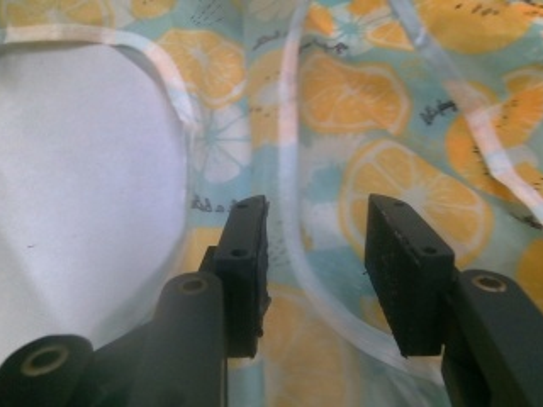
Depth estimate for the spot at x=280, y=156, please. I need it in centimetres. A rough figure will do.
12 centimetres
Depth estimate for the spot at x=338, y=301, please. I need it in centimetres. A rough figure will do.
9 centimetres
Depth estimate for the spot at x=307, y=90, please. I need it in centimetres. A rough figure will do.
15 centimetres
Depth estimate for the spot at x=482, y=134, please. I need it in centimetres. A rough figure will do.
13 centimetres
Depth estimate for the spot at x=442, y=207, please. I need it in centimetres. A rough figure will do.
11 centimetres
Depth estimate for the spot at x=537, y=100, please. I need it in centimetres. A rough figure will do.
13 centimetres
